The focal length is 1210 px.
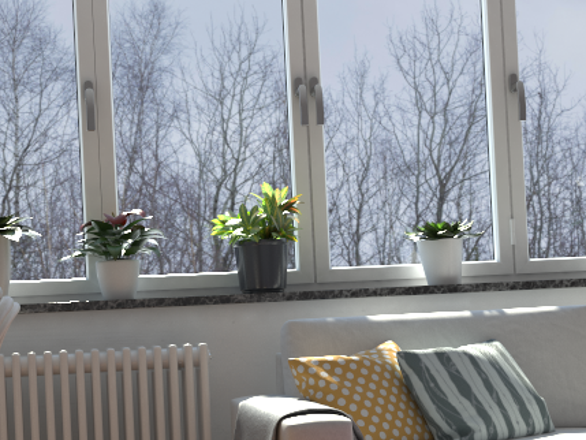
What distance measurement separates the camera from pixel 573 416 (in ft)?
12.7

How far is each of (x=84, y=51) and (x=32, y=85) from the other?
0.72 feet

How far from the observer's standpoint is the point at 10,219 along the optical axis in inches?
157

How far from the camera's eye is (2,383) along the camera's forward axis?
371cm

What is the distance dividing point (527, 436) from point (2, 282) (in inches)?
68.8

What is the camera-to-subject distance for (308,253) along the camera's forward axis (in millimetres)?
4389

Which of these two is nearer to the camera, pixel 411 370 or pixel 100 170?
pixel 411 370

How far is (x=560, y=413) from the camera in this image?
3.86 meters

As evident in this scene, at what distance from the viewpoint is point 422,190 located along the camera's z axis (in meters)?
4.54

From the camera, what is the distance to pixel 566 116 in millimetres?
4680

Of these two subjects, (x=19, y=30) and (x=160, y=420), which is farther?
(x=19, y=30)

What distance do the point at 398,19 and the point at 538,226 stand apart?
936 millimetres

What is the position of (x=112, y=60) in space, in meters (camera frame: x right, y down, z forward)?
(-0.64, -0.57, 4.34)

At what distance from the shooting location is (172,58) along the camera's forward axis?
439 cm

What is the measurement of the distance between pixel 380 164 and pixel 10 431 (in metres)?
1.65

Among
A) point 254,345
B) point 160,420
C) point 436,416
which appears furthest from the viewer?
point 254,345

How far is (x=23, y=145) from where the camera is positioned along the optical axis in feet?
13.9

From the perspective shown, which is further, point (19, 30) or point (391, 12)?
point (391, 12)

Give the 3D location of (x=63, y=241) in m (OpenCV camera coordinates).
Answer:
(-0.81, 0.07, 4.25)

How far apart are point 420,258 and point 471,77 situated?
712 mm

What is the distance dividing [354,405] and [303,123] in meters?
1.27

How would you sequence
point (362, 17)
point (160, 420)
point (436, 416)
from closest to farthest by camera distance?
point (436, 416), point (160, 420), point (362, 17)

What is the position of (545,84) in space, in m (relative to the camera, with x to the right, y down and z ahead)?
(0.95, -0.51, 4.67)
